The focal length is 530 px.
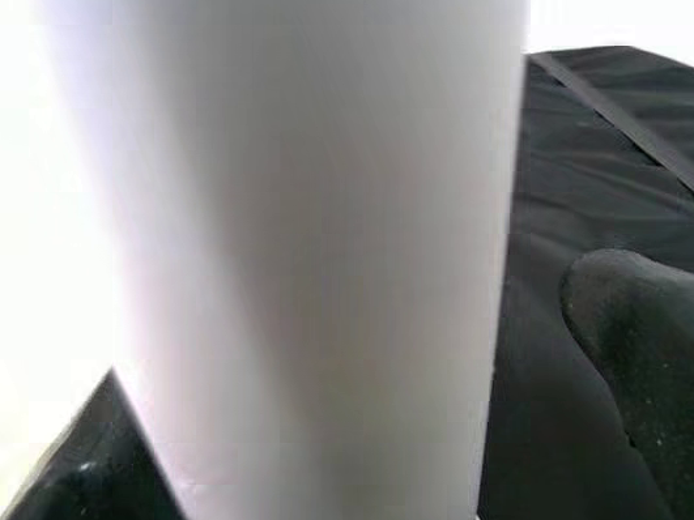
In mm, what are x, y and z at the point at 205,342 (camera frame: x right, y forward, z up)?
(-13, 48, -7)

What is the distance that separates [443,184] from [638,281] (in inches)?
1.92

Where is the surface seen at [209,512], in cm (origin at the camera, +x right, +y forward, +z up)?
(-1.6, 6.3, -2.9)

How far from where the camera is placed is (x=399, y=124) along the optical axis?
0.039 metres

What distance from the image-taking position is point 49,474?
6.0 cm

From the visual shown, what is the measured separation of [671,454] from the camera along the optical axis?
0.066m

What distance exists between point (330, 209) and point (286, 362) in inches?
0.62

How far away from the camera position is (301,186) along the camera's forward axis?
0.040m

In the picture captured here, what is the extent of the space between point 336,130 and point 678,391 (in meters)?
0.055

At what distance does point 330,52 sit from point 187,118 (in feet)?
0.035

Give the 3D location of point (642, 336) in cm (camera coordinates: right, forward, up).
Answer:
(4.0, 7.1, -1.0)

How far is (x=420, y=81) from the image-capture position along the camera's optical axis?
38 mm

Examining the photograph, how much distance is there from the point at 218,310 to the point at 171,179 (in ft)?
0.040

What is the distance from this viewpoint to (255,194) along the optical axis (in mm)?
39

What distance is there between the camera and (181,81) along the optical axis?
34mm

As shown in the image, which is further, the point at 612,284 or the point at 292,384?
the point at 612,284

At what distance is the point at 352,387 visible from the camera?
50 mm

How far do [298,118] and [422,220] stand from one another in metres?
0.013

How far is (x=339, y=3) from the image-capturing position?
0.113 feet

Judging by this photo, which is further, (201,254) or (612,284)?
(612,284)

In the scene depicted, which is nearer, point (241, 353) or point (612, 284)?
point (241, 353)
